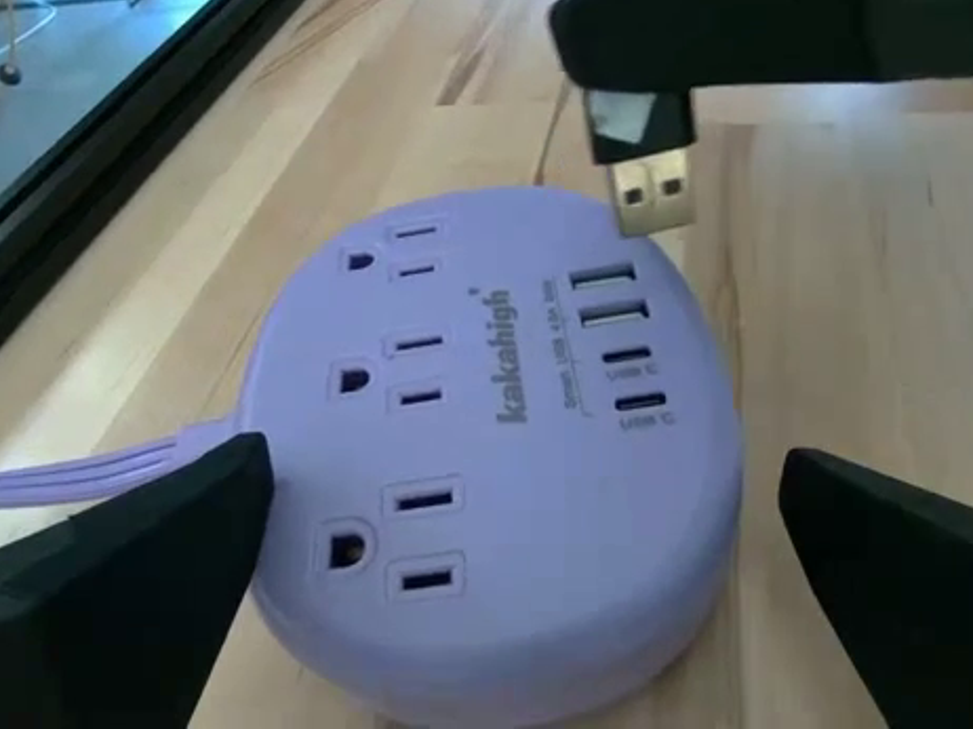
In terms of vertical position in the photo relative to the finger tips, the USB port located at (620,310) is further up.
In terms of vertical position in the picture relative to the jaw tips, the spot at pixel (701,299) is further up.
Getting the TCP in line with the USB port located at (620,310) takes 2 centimetres right and 2 centimetres up.
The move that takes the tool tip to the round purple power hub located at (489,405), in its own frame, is 1 centimetre left, 1 centimetre up and 0 centimetres forward.
